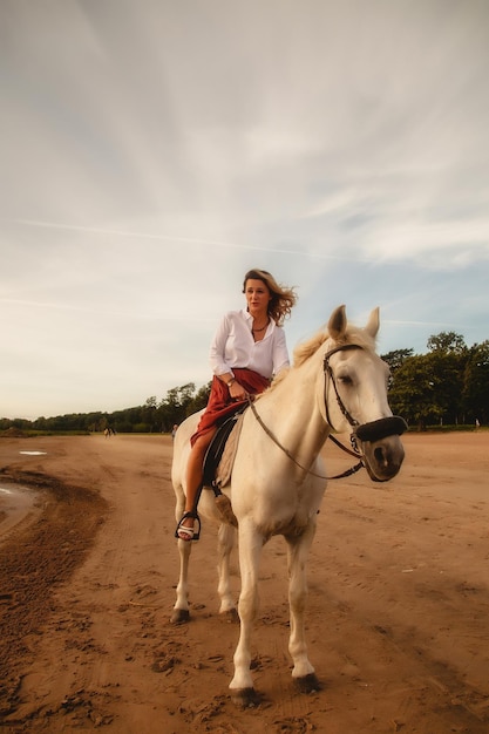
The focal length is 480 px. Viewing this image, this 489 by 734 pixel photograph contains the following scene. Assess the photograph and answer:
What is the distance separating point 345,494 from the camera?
13.2m

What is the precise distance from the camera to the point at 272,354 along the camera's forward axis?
5086 millimetres

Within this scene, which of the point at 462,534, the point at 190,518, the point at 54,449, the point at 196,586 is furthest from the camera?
the point at 54,449

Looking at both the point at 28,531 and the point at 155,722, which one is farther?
the point at 28,531

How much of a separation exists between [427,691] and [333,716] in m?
0.81

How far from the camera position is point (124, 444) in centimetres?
4812

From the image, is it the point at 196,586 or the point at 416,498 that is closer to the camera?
the point at 196,586

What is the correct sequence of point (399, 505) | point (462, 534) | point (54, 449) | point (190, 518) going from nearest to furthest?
point (190, 518), point (462, 534), point (399, 505), point (54, 449)

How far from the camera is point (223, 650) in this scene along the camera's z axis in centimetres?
446

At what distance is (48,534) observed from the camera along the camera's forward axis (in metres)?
9.02

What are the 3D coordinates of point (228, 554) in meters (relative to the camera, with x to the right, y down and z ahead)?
(-0.19, 2.22, 5.69)

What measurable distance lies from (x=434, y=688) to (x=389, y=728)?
0.67 metres

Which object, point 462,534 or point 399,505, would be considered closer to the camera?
point 462,534

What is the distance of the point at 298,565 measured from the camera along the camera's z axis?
3.99 meters

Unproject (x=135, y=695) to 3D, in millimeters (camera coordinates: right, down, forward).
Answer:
(-821, 2475, 3607)

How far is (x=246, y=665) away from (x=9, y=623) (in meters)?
2.70

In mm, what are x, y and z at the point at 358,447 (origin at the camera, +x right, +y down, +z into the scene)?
(752, 531, 3168)

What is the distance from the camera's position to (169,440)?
62.4 meters

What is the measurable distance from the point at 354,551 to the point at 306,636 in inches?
118

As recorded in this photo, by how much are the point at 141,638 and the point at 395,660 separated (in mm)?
2359

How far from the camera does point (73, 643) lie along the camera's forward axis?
4484 millimetres

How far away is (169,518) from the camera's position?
34.6ft

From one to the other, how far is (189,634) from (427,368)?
216 feet
